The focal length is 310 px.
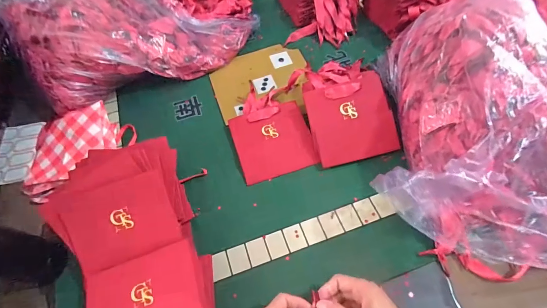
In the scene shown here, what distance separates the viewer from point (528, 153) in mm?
374

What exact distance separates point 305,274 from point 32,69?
0.61 m

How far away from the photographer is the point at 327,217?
1.629 ft

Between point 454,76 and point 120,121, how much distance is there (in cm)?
59.5

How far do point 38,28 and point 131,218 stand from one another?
0.41 metres

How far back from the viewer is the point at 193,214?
50.0cm

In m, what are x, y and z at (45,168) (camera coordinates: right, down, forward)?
(-0.405, 0.026, 0.545)

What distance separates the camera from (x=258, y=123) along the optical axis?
58.2 centimetres

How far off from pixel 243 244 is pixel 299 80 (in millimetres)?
359

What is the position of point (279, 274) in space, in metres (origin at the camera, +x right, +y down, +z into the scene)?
(0.008, 0.179, 0.459)

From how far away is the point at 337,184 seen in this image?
538 millimetres

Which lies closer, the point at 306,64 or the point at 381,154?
the point at 381,154

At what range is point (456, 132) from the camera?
42.0cm

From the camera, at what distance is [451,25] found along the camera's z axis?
0.46 metres

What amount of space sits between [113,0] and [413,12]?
59.0 cm

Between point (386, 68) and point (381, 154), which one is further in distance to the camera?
point (386, 68)

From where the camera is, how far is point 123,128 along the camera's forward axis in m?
0.60

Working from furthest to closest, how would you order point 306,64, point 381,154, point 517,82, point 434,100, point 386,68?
1. point 306,64
2. point 386,68
3. point 381,154
4. point 434,100
5. point 517,82

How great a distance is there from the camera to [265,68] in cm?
67.9

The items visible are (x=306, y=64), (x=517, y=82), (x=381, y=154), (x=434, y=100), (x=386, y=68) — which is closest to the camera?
(x=517, y=82)

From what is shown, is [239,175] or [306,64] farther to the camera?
[306,64]

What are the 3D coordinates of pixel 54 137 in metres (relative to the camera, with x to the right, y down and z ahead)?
(-0.399, -0.029, 0.561)

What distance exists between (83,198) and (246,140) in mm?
270
